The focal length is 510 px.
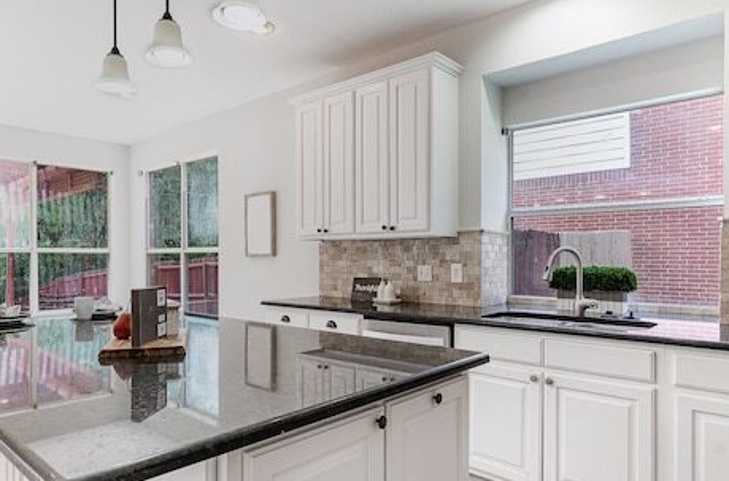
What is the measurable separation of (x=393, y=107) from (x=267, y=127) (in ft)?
5.61

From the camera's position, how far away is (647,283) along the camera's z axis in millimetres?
2983

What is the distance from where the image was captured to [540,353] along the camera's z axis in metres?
2.51

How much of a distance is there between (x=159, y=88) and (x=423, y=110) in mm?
2536

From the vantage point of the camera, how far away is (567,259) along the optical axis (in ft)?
10.8

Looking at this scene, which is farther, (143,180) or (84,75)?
(143,180)

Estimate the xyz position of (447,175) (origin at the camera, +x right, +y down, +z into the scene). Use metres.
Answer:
(0.51, -0.41, 3.32)

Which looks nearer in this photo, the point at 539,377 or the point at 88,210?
the point at 539,377

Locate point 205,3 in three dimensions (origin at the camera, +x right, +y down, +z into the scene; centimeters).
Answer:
(-94, -139, 302)

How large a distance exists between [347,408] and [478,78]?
8.99 ft

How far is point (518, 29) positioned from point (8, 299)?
5.75 metres

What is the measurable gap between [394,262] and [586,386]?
1667 mm

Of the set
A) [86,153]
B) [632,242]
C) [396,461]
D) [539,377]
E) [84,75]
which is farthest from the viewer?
[86,153]

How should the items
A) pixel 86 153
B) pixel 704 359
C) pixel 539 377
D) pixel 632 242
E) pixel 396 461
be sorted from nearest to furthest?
pixel 396 461 < pixel 704 359 < pixel 539 377 < pixel 632 242 < pixel 86 153

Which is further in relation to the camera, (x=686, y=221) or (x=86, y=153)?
(x=86, y=153)

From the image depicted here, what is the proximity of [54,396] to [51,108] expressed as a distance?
476 centimetres

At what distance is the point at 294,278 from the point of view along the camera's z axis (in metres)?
4.47

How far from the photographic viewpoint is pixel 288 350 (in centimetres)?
164

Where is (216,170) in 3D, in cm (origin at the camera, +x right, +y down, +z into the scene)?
(-156, -73, 532)

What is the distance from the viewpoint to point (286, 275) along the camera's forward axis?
453 cm

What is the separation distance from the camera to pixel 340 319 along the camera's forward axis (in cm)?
327

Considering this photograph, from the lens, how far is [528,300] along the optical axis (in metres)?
3.43

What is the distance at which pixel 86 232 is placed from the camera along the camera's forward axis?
6.15 metres
